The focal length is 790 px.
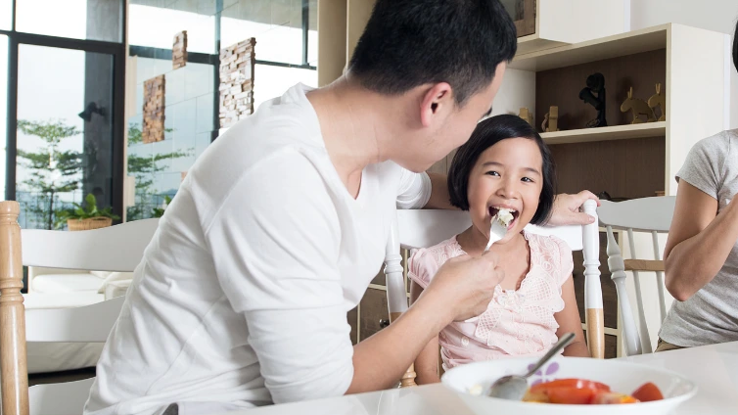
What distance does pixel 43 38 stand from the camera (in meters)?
7.64

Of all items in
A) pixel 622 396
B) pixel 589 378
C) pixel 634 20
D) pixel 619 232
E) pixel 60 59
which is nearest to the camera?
pixel 622 396

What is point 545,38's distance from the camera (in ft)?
9.40

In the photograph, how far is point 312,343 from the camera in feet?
2.85

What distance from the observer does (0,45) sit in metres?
7.56

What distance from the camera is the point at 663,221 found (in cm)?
163

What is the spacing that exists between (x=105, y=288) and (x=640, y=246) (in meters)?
3.45

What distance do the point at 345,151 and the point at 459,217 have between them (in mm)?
489

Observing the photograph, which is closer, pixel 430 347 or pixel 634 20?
pixel 430 347

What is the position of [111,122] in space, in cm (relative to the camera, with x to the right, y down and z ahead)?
(-246, -82, 786)

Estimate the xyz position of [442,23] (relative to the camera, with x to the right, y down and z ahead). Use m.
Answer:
(0.09, -0.22, 0.94)

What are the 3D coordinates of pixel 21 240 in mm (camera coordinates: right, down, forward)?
(-415, 39, 994)

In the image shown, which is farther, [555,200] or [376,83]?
[555,200]

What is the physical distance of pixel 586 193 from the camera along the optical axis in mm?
1465

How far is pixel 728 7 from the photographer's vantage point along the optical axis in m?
2.59

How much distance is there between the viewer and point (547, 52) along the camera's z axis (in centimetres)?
294

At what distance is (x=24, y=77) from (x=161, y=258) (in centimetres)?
734

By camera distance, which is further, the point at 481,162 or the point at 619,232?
the point at 619,232

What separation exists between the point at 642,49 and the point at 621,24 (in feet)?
0.76

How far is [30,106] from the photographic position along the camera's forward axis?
301 inches

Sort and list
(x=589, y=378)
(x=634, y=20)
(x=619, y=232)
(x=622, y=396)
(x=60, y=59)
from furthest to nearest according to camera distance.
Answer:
(x=60, y=59) > (x=634, y=20) > (x=619, y=232) > (x=589, y=378) > (x=622, y=396)

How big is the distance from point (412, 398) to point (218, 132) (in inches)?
207

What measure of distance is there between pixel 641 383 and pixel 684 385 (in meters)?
0.07
